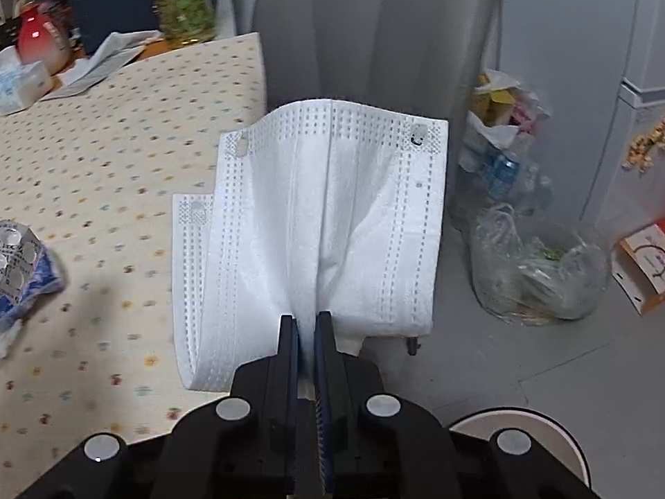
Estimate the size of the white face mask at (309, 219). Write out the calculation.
Physical size ~ 8.0 cm
Edge pixels: (308, 363), (310, 100)
Apparent size = sqrt((310 - 308)**2 + (363 - 100)**2) = 263 px
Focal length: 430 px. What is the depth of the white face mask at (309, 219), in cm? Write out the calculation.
Depth = focal length * physical size / apparent size = 430 * 8.0 / 263 = 13.1 cm
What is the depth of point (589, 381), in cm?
80.2
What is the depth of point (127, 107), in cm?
48.4
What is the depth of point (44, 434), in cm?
20.0
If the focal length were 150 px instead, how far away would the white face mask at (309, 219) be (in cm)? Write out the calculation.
Depth = focal length * physical size / apparent size = 150 * 8.0 / 263 = 4.6 cm
